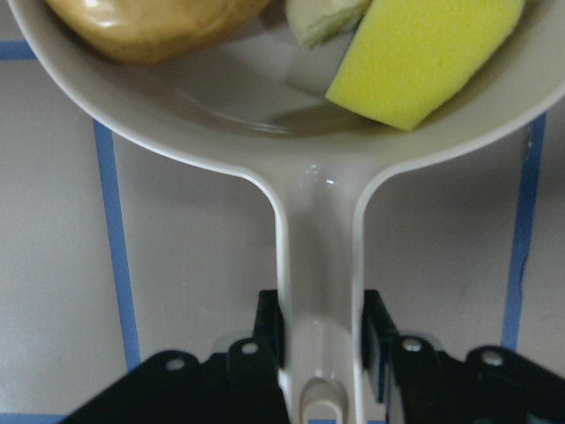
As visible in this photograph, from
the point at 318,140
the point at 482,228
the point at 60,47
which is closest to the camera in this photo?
the point at 60,47

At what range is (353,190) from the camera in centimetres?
14.3

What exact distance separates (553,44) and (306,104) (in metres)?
0.099

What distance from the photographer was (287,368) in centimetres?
14.6

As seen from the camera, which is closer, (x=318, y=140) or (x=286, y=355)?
(x=286, y=355)

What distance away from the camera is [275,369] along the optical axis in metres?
0.103

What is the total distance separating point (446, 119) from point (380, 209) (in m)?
0.084

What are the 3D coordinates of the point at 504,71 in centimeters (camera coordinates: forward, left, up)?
(15.9, -8.6, 5.4)

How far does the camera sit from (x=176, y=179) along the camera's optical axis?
0.238 meters

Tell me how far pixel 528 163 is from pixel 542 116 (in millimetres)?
26

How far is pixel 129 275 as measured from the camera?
0.255 meters

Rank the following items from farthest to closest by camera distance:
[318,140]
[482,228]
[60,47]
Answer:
1. [482,228]
2. [318,140]
3. [60,47]

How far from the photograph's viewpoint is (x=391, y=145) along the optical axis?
0.156 meters

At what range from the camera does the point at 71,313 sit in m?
0.263

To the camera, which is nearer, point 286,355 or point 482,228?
point 286,355

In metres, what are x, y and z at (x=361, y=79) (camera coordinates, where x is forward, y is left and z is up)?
(0.166, -0.032, 0.053)

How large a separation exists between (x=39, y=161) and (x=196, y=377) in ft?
0.628

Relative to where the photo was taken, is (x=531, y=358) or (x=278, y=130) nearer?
(x=278, y=130)

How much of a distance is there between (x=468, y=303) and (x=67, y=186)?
246 mm

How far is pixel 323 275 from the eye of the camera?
0.492 feet

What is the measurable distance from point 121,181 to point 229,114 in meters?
0.086

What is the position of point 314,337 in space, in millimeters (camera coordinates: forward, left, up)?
(150, -12, -45)

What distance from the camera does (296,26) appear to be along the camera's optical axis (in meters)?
0.180
